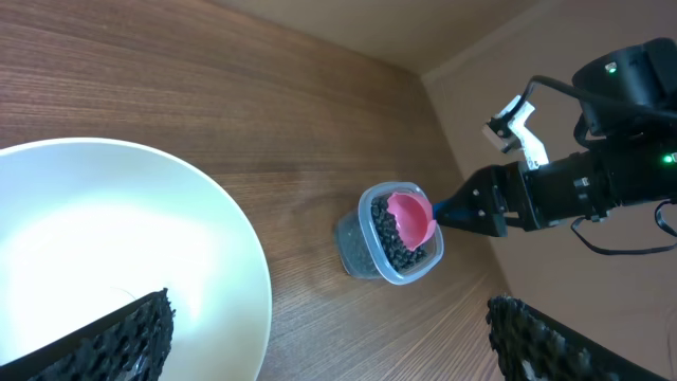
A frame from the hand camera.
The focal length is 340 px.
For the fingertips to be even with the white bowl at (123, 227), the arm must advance 130 mm.
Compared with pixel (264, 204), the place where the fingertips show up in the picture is lower.
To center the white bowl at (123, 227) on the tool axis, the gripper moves 149 mm left and 54 mm down.
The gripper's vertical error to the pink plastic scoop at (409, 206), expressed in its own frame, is 144 mm down.
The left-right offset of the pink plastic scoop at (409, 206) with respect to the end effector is 92 mm right.
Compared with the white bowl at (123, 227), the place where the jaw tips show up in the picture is lower.
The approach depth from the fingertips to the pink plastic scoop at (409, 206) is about 325 mm.
